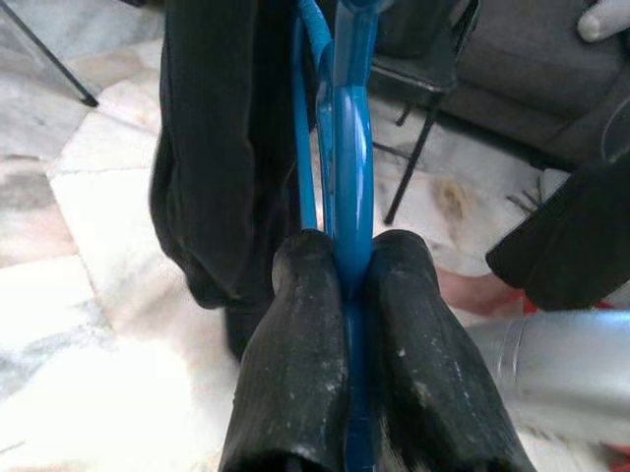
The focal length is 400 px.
Tell me the distance from the viewpoint to the blue bar located at (351, 197). Write numbers in words. Answer: Eight centimetres.
Distance between the blue bar located at (351, 197) and the point at (576, 124) please
Write numbers in words. Answer: One hundred twenty-seven centimetres.
Can you tell how far the point at (24, 402) is from the camera? Write numbers in words. Answer: Sixty-four centimetres.
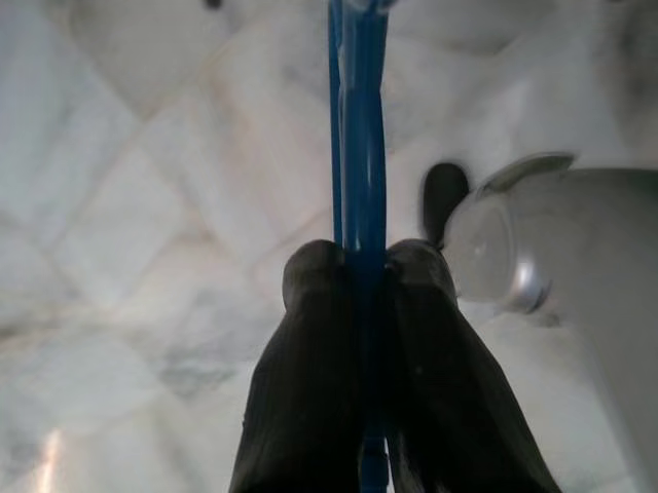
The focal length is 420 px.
Tell me the distance from the viewpoint to the point at (363, 32). Write numbers in words. Answer: Seven centimetres.
Distance between the pale marble floor located at (135, 205) and the point at (258, 297) please
Write numbers in words. Answer: Twenty-five centimetres.
Can you tell how far the pale marble floor located at (135, 205) is from the camera? Write numbers in words. Answer: Sixty-seven centimetres.
